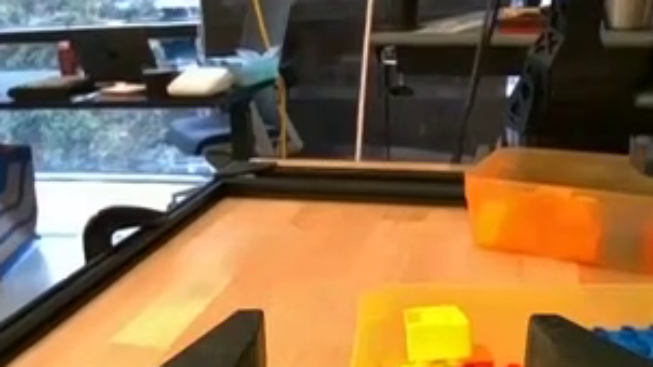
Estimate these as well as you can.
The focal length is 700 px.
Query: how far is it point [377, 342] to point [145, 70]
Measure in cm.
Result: About 220.2 cm
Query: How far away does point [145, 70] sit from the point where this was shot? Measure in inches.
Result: About 95.6 in
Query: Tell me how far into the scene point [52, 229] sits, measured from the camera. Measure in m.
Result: About 3.354 m
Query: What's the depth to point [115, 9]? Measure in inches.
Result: About 133.0 in
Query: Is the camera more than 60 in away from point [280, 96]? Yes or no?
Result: Yes
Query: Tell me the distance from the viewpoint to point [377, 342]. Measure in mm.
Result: About 379 mm
